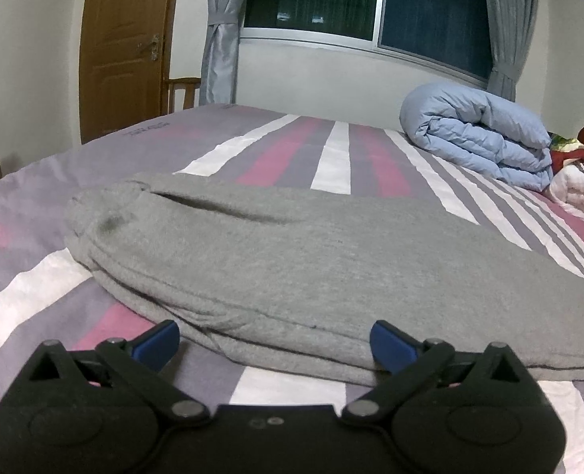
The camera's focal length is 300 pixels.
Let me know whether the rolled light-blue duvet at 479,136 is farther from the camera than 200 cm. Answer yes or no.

no

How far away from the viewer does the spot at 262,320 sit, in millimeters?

about 155 mm

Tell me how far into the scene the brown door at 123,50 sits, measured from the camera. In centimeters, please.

about 142.9 cm

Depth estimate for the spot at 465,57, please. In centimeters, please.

about 135.2 cm

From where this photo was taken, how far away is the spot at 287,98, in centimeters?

about 158.0 cm

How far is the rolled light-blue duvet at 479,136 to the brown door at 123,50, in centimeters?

about 203.0 cm

